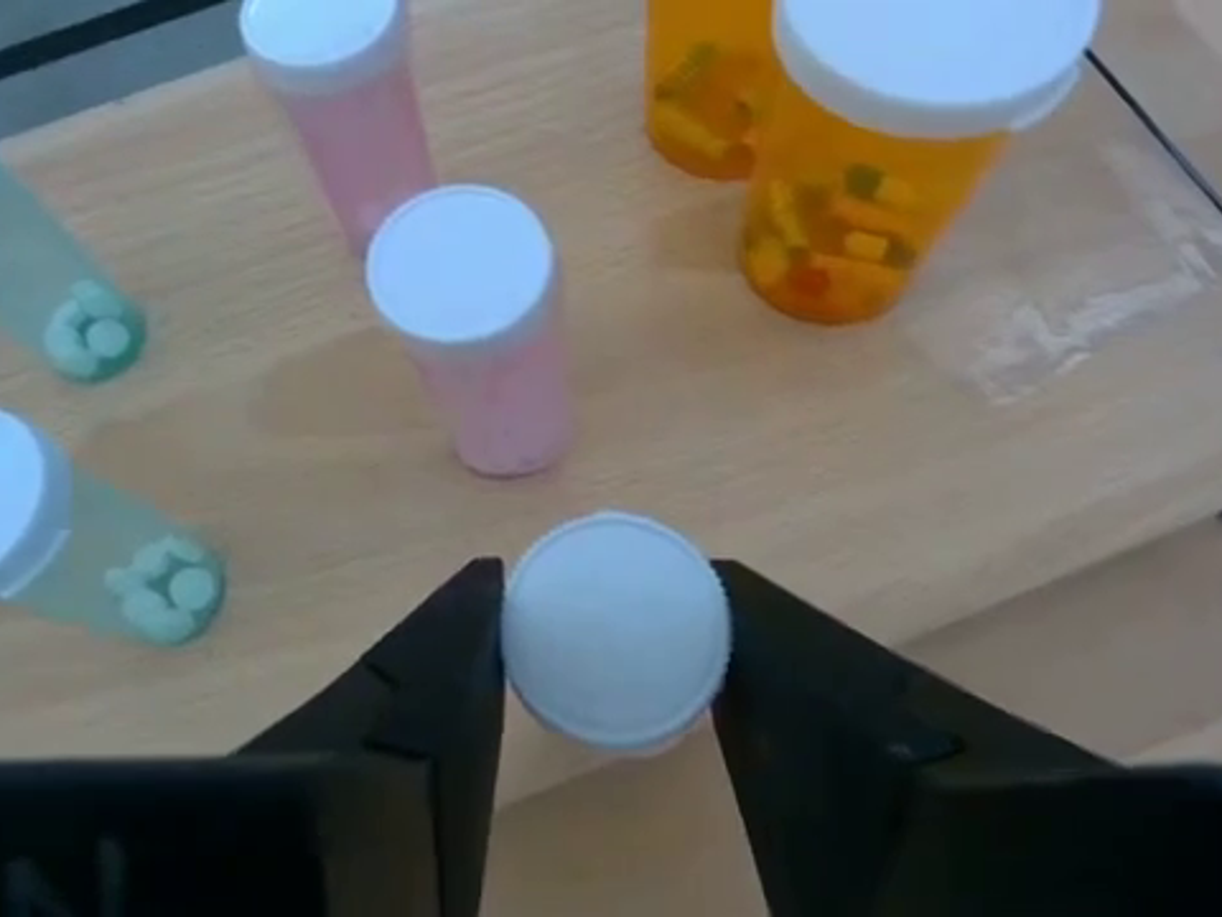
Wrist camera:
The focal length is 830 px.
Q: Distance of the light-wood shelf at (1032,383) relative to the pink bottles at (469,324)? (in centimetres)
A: About 12.6 centimetres, straight-line.
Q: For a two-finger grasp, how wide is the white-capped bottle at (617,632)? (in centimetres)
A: 2.7 centimetres, roughly.
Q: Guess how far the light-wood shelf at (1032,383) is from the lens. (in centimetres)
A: Estimated at 17.0 centimetres.
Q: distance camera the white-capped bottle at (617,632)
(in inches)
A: The depth is 3.7 inches.
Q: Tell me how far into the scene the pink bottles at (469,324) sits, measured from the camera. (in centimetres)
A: Roughly 11.4 centimetres.
